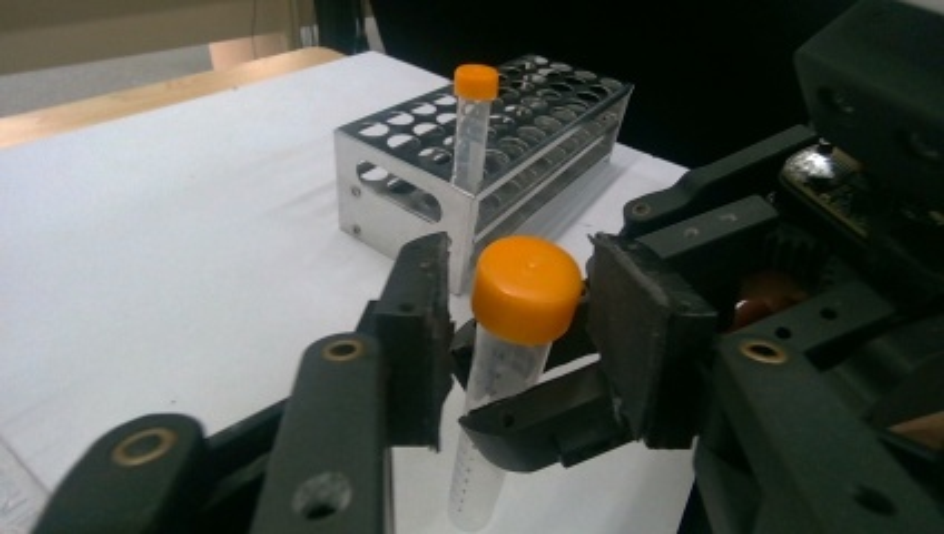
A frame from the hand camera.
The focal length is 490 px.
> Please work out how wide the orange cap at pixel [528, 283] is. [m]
0.021 m
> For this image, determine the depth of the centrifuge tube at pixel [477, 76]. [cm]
22.8 cm
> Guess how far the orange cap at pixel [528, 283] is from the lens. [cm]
9.1 cm
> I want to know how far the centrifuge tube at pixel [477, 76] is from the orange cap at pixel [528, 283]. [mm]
166 mm
